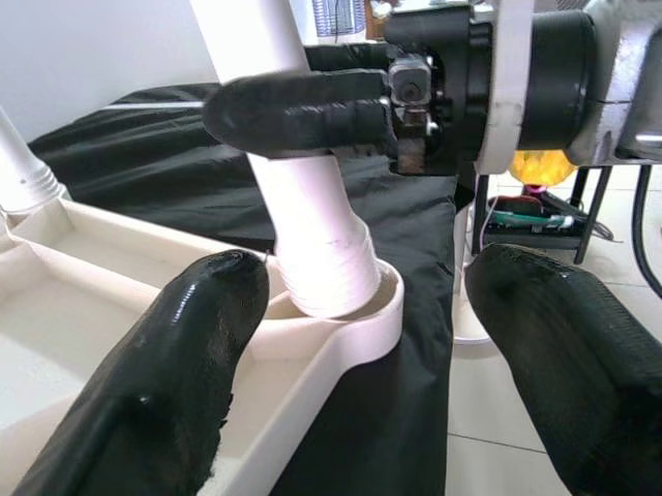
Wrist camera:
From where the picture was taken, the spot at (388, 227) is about 14 inches away.
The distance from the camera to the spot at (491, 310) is 4 inches.
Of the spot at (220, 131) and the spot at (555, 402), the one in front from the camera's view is the spot at (555, 402).
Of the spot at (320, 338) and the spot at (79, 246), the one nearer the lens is the spot at (320, 338).
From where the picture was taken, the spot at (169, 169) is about 20 inches away.
